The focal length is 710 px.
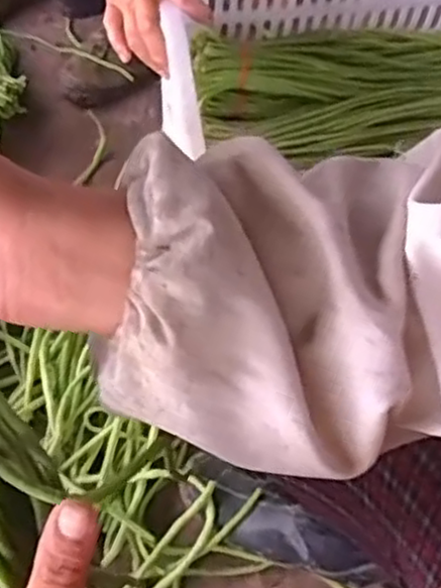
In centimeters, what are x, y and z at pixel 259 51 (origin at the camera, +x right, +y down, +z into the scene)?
(4.2, -27.8, 83.4)

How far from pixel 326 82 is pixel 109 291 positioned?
63.7 cm

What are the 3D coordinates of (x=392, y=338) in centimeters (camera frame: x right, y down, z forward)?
(6.9, 1.8, 30.5)

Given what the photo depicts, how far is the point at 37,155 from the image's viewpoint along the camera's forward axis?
102.0cm

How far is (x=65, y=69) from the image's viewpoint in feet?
3.482

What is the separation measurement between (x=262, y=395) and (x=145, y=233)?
8.5cm

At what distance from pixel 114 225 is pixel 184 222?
1.33 inches

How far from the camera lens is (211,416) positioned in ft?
0.997

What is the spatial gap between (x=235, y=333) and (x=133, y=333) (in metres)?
0.041

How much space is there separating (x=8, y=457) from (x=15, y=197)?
11.9cm

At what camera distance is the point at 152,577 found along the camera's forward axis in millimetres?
708

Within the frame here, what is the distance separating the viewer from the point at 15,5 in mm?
1111

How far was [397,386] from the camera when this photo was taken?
0.314 metres

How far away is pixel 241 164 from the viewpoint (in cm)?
32.2

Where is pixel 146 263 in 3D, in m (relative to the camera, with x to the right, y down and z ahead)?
(-0.031, -0.012, 0.289)

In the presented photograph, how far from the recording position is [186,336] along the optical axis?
0.903 ft

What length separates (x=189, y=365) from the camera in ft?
0.931

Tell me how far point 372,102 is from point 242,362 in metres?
0.630
